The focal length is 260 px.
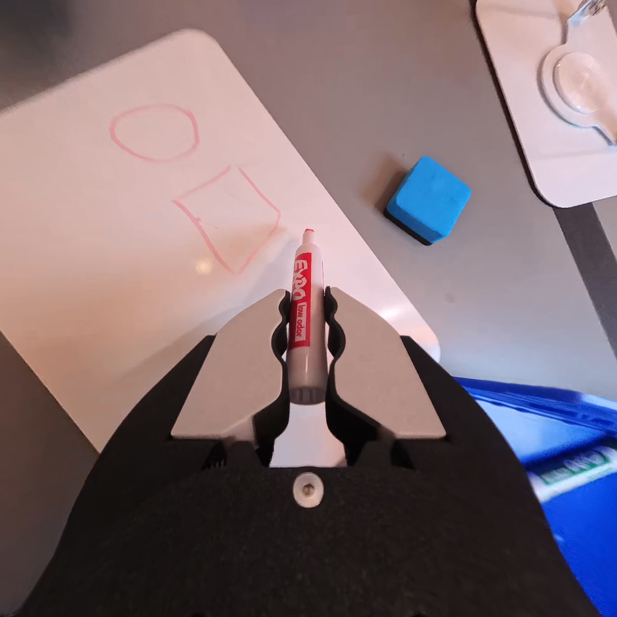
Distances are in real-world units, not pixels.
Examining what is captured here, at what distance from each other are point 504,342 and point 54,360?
331 millimetres

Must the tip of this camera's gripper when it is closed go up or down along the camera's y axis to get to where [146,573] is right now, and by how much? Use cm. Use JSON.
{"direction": "down", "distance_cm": 4.9}

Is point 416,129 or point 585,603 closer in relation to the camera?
point 585,603

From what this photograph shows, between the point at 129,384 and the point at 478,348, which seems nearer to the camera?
the point at 129,384

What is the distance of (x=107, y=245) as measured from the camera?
175 mm

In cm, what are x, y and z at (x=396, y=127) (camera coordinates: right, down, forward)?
(7.6, -15.7, 22.4)

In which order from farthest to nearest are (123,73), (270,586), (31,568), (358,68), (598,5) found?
(598,5)
(358,68)
(123,73)
(31,568)
(270,586)

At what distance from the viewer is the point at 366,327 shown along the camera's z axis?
99mm

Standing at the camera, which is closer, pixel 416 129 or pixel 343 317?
pixel 343 317

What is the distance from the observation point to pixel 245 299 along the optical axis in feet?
0.613

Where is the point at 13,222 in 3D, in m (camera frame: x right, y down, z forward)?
(-0.190, -0.055, 0.167)

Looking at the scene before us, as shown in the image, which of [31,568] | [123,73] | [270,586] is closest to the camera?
[270,586]

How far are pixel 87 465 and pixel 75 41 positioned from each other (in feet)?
0.952

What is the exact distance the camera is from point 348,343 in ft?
0.299

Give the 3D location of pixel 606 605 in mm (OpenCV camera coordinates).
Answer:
(237, 237, 206)

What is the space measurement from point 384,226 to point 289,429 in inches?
6.79

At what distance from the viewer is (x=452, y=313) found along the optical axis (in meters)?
0.214

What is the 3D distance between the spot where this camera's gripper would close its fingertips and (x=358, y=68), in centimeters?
21.8

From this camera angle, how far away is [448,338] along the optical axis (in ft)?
0.694

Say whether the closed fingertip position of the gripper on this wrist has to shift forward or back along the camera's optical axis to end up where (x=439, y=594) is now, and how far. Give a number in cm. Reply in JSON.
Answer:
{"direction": "back", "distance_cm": 10.6}

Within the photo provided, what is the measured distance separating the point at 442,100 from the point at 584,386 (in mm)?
285

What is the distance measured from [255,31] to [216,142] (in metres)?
0.104

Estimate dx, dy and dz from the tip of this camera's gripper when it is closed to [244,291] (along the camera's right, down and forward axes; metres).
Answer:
(-0.046, -0.004, 0.043)

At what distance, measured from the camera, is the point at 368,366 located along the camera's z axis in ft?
0.269

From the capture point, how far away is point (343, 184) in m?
0.210

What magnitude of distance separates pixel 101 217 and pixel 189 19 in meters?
0.171

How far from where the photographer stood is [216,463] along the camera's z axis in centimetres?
6.2
